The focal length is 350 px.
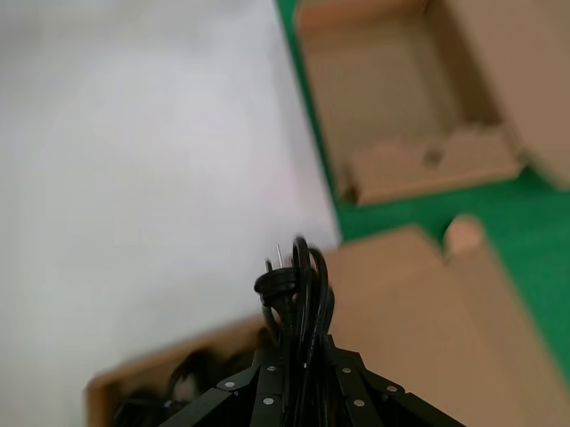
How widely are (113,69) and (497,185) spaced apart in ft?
1.532

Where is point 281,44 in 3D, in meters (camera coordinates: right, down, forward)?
(-0.006, -0.220, 0.445)

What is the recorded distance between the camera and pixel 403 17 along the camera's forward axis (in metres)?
0.458

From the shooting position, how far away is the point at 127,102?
40.2cm

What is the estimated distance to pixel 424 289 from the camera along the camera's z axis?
1.106 feet

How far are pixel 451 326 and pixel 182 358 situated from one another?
0.250 m

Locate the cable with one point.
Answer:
[307, 294]

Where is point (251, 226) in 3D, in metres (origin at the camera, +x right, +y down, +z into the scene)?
(-0.036, 0.011, 0.359)

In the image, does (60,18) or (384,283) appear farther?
(60,18)

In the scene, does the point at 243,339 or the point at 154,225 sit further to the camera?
the point at 154,225

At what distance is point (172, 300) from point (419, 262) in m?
0.245

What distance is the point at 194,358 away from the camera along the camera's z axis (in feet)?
0.968

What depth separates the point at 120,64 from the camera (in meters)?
0.419

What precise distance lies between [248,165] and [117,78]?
0.644 feet

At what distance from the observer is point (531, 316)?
0.345m

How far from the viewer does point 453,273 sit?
35.2cm

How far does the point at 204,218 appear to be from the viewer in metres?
0.360
